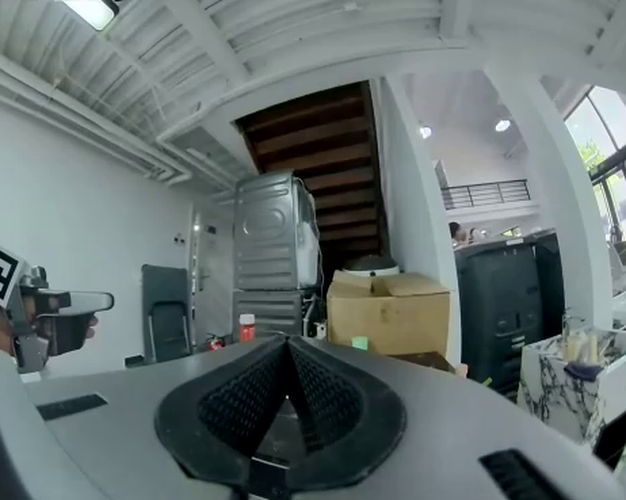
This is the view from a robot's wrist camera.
Q1. Compute the depth of the red bottle at pixel column 248, row 328 in camera coordinates.
A1. approximately 3ft

Q2. What is the distance between the point at column 291, row 160 and the point at column 439, row 156, measured point to point?
A2. approximately 21ft

Q3. i need the depth for the point at column 321, row 107
A3. approximately 5ft

Q4. Can you tell how much farther the camera is from the point at column 220, row 193 than from the point at column 283, row 254?
A4. approximately 5ft

Q5. How far is the point at column 236, row 319 from me, looking through this camera?
A5. approximately 4ft

Q6. Camera-wise, the point at column 439, row 156 or the point at column 170, row 304, which is closer?
A6. the point at column 170, row 304

Q7. Distance of the point at column 291, row 160 from the lens?
A7. approximately 7ft

Q8. Roughly how far is the red bottle at pixel column 248, row 328 from the point at column 220, row 193 in the actual scene?
A8. approximately 9ft

